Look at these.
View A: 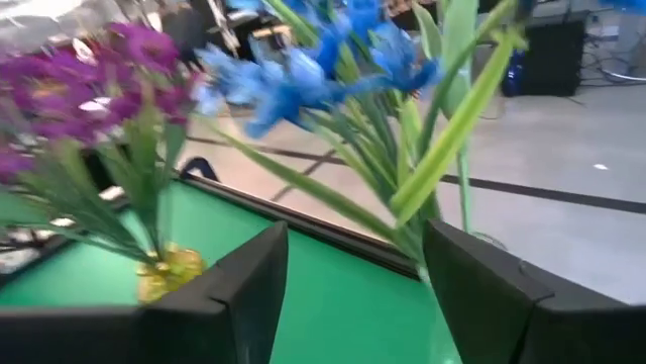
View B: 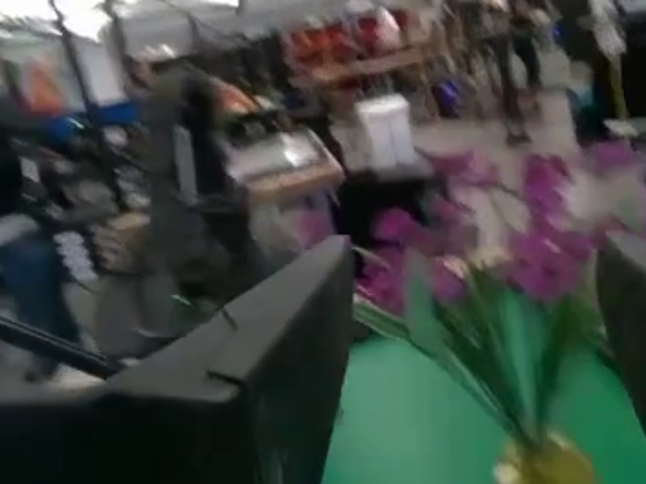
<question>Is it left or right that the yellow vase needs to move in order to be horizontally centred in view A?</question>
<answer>right</answer>
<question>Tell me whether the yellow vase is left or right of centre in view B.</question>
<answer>right</answer>
